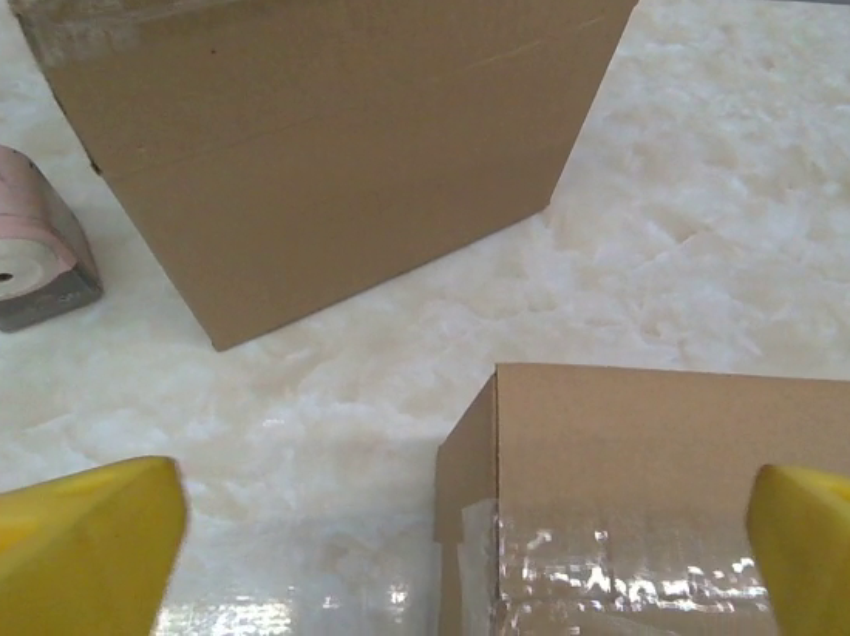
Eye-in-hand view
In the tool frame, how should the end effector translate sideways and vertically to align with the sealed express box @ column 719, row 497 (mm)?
Right 76mm, then down 69mm

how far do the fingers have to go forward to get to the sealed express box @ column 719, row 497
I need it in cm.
6.4cm

